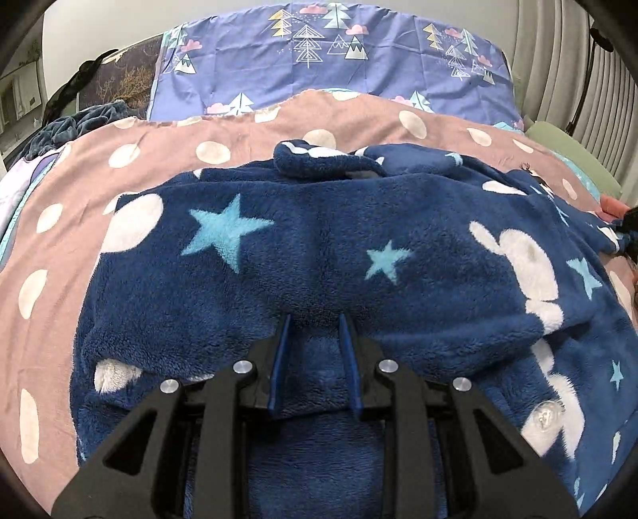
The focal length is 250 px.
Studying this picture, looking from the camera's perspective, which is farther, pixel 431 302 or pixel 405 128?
pixel 405 128

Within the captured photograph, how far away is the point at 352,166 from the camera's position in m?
0.179

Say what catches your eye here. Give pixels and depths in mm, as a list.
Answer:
- navy fleece garment (319, 240): 123 mm
- dotted pink-brown bedspread (239, 132): 451 mm

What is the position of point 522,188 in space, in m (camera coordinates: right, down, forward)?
(0.226, -0.078, 0.191)

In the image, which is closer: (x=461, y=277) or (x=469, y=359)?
(x=469, y=359)

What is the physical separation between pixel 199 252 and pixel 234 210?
0.032 meters

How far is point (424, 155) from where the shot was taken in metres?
0.214

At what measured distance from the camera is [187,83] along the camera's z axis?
1.873ft

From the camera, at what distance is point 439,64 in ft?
2.055

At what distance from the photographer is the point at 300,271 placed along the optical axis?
0.372 feet

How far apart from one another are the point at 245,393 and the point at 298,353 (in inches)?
1.44

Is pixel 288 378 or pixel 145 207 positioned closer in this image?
pixel 288 378

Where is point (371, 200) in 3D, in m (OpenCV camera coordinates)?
(0.031, -0.033, 0.135)

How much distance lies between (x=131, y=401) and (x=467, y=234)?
189mm

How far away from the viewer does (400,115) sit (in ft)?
1.317

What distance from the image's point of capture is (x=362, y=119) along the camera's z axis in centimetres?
41.0

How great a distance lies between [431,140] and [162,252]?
48.2 cm

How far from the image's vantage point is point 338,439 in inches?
2.98
